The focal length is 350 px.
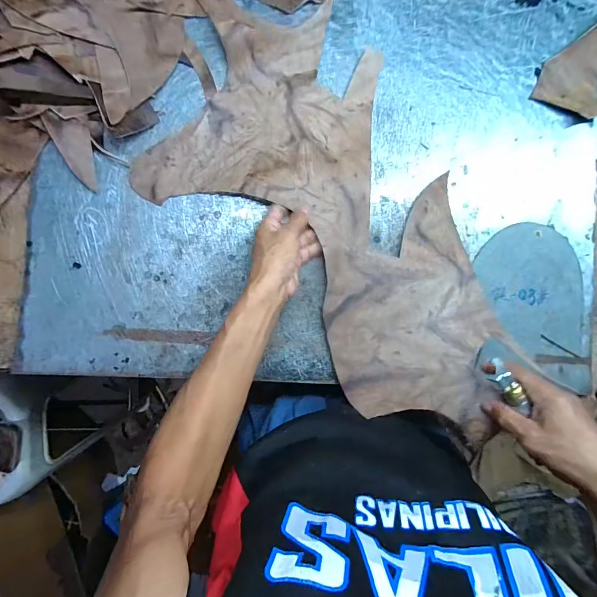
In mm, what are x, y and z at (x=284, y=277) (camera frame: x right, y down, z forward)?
(-15, -23, 389)

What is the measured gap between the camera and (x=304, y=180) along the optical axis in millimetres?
452

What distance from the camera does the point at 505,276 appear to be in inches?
19.16

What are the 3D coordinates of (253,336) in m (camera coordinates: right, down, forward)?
(-0.048, 0.040, 0.373)

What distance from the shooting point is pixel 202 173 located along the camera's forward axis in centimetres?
45.0

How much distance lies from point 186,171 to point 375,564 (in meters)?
0.445

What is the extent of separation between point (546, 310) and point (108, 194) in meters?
0.604

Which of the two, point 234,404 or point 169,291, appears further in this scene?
point 169,291

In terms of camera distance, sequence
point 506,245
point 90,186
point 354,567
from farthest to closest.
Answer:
point 506,245
point 90,186
point 354,567

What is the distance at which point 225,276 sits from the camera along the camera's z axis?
462mm

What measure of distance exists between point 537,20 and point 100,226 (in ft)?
2.144

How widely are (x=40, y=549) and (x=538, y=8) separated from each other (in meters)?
1.728

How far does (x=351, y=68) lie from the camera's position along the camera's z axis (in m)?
0.460

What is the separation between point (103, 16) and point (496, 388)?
609mm

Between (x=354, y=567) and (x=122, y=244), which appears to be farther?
(x=122, y=244)

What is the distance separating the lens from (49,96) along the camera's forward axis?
39.2 cm

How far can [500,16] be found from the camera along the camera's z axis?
0.484 m

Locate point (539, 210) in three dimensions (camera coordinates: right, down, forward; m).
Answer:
(0.342, -0.125, 0.501)

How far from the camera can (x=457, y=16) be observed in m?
0.478

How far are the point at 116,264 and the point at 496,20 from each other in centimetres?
60.6

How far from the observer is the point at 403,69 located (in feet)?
1.543

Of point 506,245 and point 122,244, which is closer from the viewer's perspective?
point 122,244

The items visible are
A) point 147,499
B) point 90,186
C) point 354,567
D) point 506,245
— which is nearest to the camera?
point 354,567
